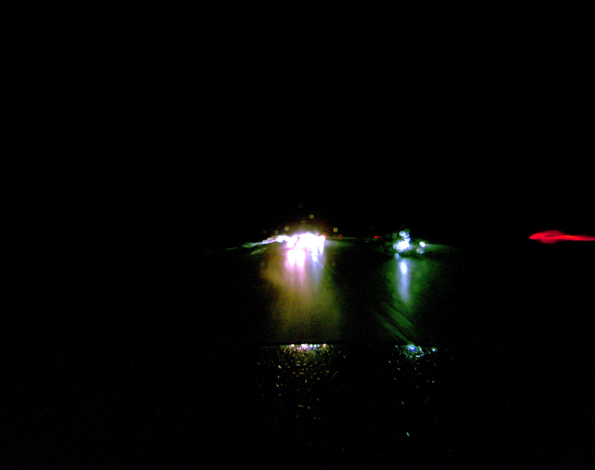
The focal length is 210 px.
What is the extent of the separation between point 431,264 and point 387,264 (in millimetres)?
2113

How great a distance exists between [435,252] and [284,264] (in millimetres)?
11926

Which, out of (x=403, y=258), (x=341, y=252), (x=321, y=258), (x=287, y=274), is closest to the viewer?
(x=287, y=274)

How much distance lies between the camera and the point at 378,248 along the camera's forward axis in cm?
1742

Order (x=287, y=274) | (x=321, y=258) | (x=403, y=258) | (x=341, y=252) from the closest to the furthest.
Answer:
1. (x=287, y=274)
2. (x=403, y=258)
3. (x=321, y=258)
4. (x=341, y=252)

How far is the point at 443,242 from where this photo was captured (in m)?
20.4

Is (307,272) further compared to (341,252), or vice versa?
(341,252)

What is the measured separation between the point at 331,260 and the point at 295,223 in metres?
63.8

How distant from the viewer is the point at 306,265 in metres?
11.4

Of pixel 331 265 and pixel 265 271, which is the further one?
pixel 331 265

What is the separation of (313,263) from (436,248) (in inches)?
545

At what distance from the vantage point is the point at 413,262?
1131 centimetres

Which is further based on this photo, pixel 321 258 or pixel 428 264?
pixel 321 258

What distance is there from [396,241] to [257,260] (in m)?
10.7

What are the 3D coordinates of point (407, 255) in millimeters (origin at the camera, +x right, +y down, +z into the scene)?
(7685, 1287, 14810)

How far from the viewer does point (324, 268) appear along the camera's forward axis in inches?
415

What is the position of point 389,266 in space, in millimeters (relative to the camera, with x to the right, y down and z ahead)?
(4535, 1433, 10422)

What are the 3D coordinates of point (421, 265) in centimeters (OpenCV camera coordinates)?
(610, 139, 1036)

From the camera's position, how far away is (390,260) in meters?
12.3

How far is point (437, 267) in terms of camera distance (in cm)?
961

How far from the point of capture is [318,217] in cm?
7660

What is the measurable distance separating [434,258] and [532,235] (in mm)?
27158

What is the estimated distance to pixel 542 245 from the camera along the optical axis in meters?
12.1
